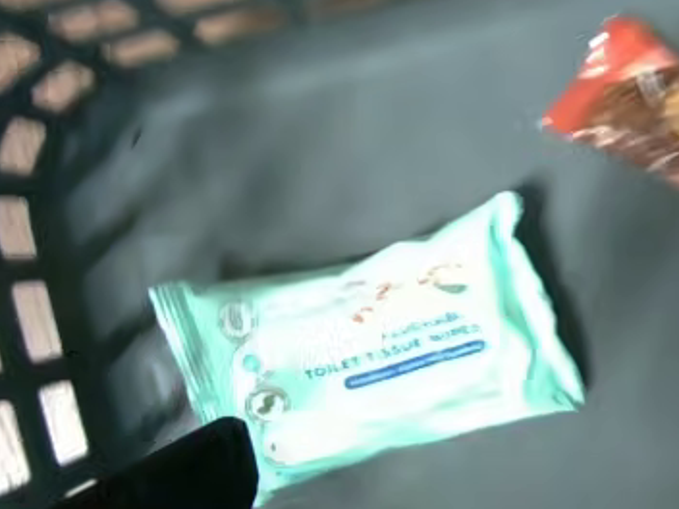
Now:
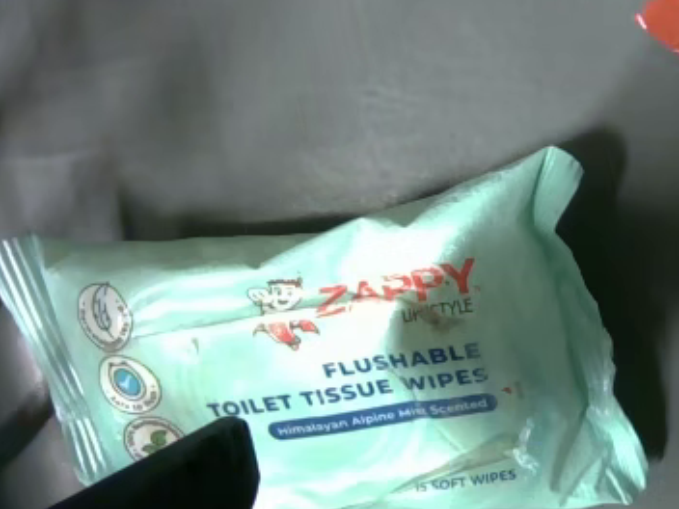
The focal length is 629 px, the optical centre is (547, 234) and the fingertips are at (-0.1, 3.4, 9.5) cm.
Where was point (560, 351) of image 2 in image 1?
[522, 309]
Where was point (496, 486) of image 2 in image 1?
[489, 403]
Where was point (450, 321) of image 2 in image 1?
[455, 295]
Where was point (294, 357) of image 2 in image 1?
[360, 330]
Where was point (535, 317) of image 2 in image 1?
[505, 288]
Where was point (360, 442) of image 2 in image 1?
[402, 383]
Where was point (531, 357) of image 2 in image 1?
[505, 313]
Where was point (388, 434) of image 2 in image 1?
[419, 375]
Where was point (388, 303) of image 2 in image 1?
[417, 289]
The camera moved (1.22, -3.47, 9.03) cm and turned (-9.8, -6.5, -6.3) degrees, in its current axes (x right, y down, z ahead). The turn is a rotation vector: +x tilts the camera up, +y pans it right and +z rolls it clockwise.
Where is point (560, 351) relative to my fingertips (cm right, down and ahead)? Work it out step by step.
Same point in image 1: (522, 309)
Lens distortion: small
Without the rotation = (522, 309) rotated by (9.8, 6.5, 6.3) degrees = (591, 202)
Disparity in y = 202 − 351 = -149 px
Pixels from centre = 202 − 234 = -32 px
Depth = (focal length × move down − pixels from centre × move ahead) / disparity = (629 × (-3.47) − (-32) × 9.03) / (-149) = (-2182.63 − (-288.96)) / (-149) = -1893.67 / (-149) = 12.7 cm
Right of the camera = (x − centre x) × depth / focal length = (560 − 547) × 12.7 / 629 = 0.3 cm
Down from the camera = (y − centre y) × depth / focal length = (351 − 234) × 12.7 / 629 = 2.4 cm
Offset = (right, down, depth) − fingertips = (0.3, 2.4, 12.7) − (-0.1, 3.4, 9.5) = (0.4, -1.0, 3.2) cm
Between the fingers? no
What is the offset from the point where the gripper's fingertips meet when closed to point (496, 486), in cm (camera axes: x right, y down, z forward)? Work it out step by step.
Same point in image 1: (489, 403)
Lens distortion: small
Without the rotation = (489, 403) rotated by (9.8, 6.5, 6.3) degrees = (549, 288)
Disparity in y = 288 − 486 = -198 px
Pixels from centre = 288 − 234 = 54 px
Depth = (focal length × move down − pixels from centre × move ahead) / disparity = (629 × (-3.47) − 54 × 9.03) / (-198) = (-2182.63 − 487.62) / (-198) = -2670.25 / (-198) = 13.5 cm
Right of the camera = (x − centre x) × depth / focal length = (496 − 547) × 13.5 / 629 = -1.1 cm
Down from the camera = (y − centre y) × depth / focal length = (486 − 234) × 13.5 / 629 = 5.4 cm
Offset = (right, down, depth) − fingertips = (-1.1, 5.4, 13.5) − (-0.1, 3.4, 9.5) = (-1.0, 2.0, 4.0) cm
Between the fingers? no
